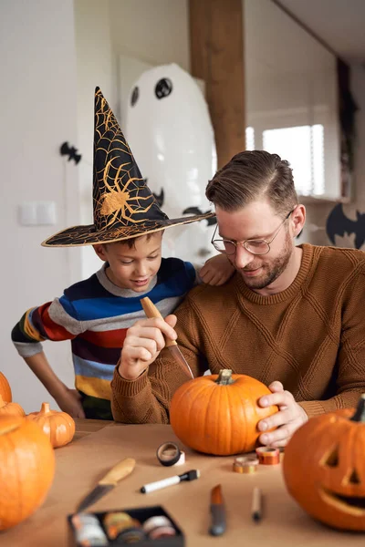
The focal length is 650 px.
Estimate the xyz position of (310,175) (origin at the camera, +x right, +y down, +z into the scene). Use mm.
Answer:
(946, -724, 4777)

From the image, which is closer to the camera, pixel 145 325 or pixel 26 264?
pixel 145 325

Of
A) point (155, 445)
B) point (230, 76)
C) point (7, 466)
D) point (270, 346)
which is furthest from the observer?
point (230, 76)

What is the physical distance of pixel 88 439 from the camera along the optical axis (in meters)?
1.25

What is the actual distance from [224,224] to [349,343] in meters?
0.39

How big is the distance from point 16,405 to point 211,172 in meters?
2.01

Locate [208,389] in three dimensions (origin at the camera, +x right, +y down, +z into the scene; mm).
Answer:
(46, 205, 1139)

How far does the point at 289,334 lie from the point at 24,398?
2.01 metres

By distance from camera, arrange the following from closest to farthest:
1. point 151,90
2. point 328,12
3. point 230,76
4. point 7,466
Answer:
1. point 7,466
2. point 151,90
3. point 230,76
4. point 328,12

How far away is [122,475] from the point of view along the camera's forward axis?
970 mm

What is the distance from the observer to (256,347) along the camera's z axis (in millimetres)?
1539

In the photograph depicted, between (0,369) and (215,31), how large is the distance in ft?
7.16

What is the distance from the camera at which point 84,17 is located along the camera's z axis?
308 centimetres

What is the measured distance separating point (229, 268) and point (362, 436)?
0.90 metres

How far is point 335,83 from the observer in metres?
5.48

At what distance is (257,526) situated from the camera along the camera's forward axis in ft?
2.55

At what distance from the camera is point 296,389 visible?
4.88 feet

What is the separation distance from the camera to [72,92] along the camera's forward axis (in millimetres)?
3002

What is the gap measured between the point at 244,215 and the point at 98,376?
0.63 meters

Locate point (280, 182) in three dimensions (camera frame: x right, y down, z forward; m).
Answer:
(0.23, -0.21, 1.49)

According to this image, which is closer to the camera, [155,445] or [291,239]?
[155,445]

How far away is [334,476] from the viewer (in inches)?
29.7

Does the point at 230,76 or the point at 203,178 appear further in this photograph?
the point at 230,76
